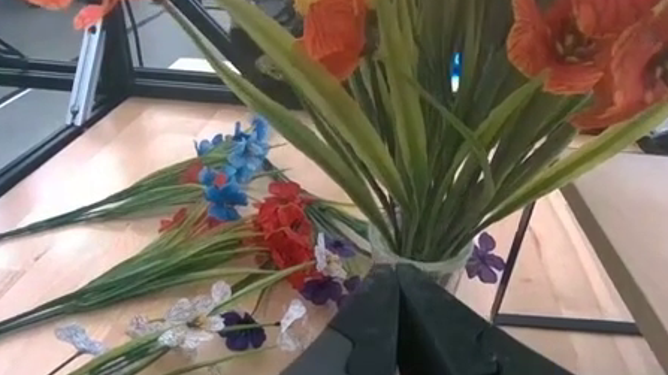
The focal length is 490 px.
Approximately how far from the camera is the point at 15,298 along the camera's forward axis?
36.2 cm

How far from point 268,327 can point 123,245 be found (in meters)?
0.17

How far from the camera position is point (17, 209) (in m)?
0.46

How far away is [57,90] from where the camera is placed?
720 millimetres

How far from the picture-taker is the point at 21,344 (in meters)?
0.33

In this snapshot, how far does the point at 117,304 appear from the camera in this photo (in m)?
0.36

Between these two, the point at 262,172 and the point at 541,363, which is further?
the point at 262,172

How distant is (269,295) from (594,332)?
244 mm

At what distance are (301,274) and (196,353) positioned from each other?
0.09m

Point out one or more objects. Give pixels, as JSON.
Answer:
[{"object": "vase", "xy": [434, 268]}]

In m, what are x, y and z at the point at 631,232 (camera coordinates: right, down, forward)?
(0.132, 0.020, 0.207)

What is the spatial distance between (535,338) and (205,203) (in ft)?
0.93

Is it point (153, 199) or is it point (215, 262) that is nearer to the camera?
point (215, 262)

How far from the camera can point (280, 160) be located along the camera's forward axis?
55.7 centimetres

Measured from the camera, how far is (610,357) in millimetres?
328

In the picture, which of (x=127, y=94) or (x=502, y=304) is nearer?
(x=502, y=304)

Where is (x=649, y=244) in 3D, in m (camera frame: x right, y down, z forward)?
(0.135, 0.024, 0.200)

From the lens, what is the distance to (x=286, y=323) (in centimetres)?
30.6
